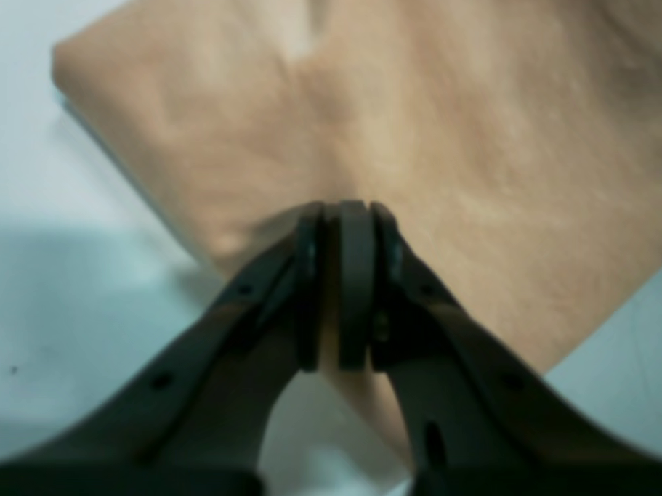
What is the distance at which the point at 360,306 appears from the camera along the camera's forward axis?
89 millimetres

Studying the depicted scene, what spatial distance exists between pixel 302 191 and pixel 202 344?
0.070m

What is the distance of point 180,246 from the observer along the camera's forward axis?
0.132 metres

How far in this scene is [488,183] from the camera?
0.452 feet

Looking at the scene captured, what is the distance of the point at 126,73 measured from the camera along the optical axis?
0.394ft

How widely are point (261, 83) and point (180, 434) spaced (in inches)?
4.08

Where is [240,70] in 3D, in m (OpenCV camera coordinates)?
(-0.028, -0.055, 0.123)

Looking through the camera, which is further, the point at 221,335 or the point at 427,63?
the point at 427,63

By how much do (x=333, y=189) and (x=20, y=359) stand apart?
0.386 feet

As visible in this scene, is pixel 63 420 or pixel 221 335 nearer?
pixel 221 335

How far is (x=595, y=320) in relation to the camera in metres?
0.136

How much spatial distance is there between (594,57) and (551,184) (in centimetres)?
4.8

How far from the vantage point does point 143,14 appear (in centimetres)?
11.8

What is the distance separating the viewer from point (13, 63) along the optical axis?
0.418ft

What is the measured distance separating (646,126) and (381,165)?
0.100 meters

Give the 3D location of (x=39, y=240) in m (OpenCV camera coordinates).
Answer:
(-0.095, -0.003, 0.131)

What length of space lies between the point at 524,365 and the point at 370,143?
0.289 ft

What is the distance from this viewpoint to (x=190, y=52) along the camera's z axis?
121 mm

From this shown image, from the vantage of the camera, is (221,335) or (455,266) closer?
(221,335)

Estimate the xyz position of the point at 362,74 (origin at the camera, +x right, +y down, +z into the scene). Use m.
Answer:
(0.010, -0.057, 0.130)

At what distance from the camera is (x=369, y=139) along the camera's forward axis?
131mm
